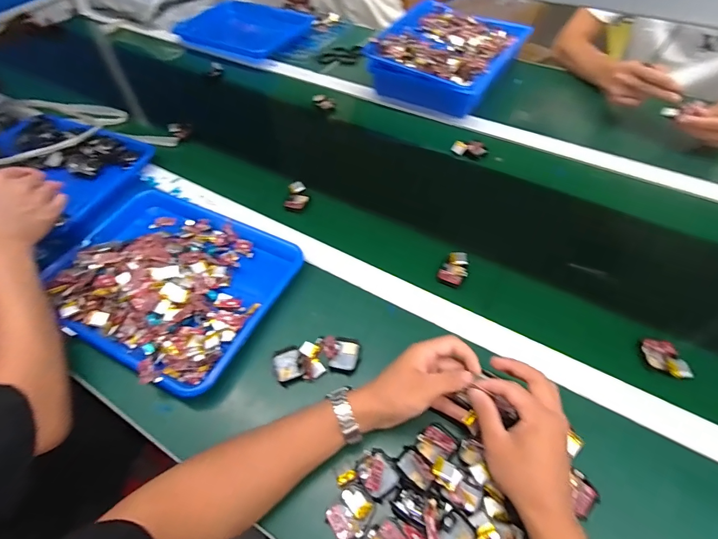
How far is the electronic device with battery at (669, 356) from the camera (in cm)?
47.7
